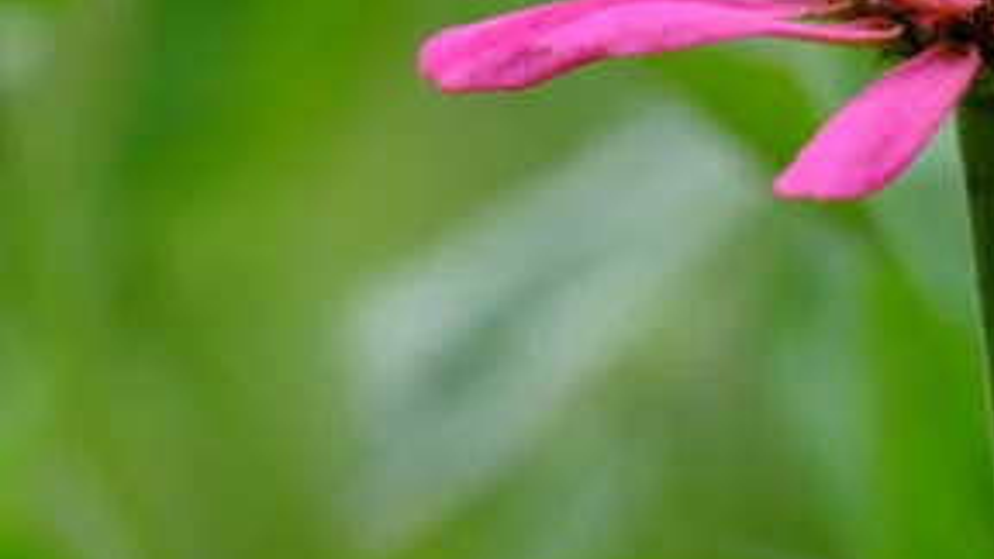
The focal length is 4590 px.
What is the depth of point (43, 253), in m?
0.385
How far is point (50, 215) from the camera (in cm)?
39.2
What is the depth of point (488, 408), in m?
0.400
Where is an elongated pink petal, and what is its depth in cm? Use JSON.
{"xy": [619, 36], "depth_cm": 22.5}
